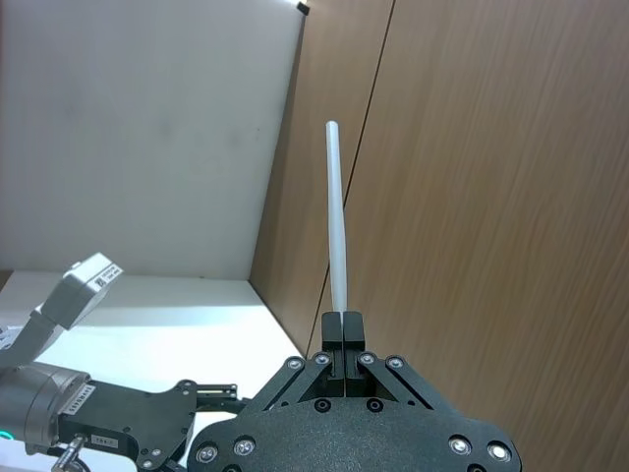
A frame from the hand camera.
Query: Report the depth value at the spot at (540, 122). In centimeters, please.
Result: 35.6 cm.
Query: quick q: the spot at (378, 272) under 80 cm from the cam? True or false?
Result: True.
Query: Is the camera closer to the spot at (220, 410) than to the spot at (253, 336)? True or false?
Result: True.
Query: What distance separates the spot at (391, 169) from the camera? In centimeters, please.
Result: 53.9 cm.
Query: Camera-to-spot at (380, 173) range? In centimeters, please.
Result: 55.9 cm.
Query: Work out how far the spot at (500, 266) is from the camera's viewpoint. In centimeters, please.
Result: 38.1 cm.
